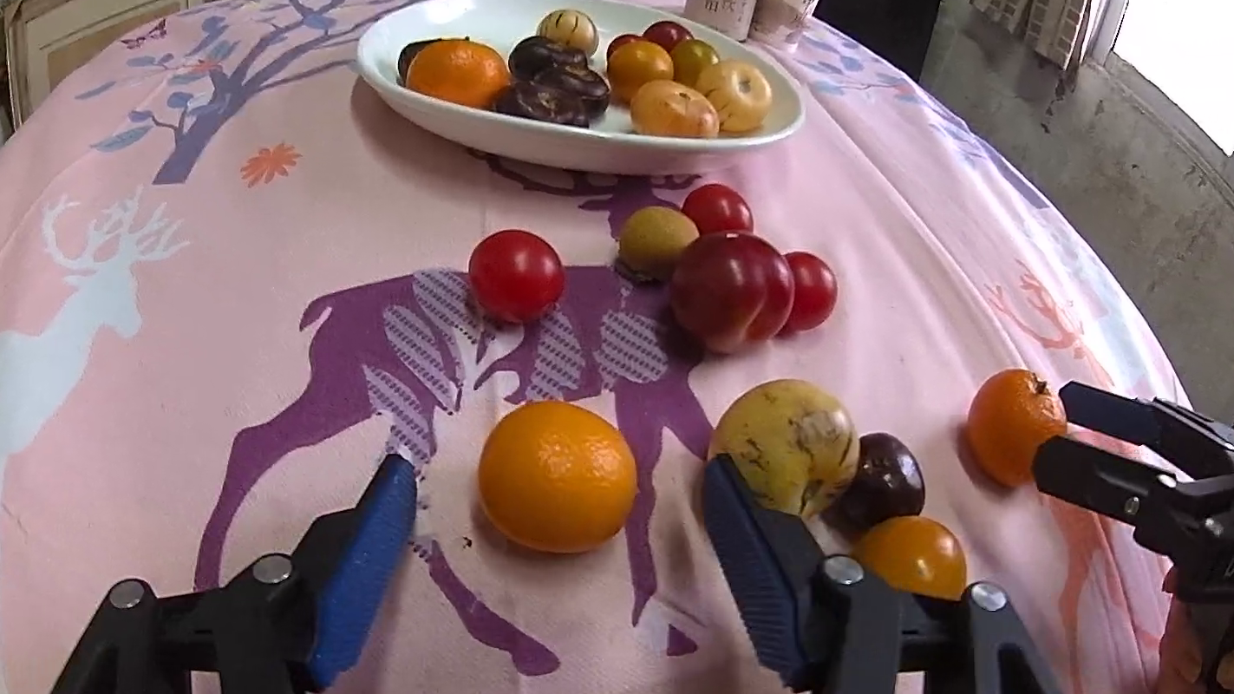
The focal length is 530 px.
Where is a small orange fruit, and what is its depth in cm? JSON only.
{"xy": [558, 474], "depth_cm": 11.1}
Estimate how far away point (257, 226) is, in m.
0.19
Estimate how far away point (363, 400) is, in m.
0.15
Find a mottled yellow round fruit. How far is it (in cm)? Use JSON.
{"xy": [789, 439], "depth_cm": 11.6}
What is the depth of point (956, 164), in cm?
31.0
